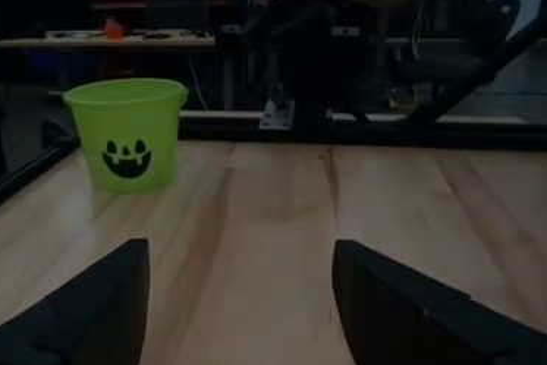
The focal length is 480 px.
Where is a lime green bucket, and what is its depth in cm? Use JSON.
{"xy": [123, 109], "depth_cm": 54.2}
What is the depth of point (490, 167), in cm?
62.6
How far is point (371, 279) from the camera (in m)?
0.087
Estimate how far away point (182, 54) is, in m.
3.219
